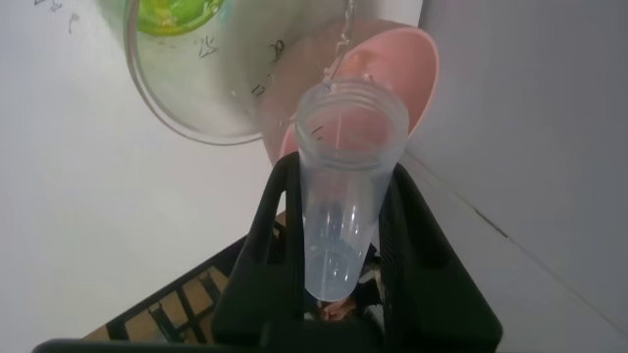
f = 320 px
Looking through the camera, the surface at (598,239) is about 10.9 inches away.
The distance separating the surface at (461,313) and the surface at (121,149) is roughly 8.9 inches.
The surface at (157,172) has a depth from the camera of 9.7 inches.
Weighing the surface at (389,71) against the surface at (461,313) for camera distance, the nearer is the surface at (461,313).
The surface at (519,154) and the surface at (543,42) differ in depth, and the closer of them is the surface at (543,42).
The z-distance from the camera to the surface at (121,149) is 8.5 inches.
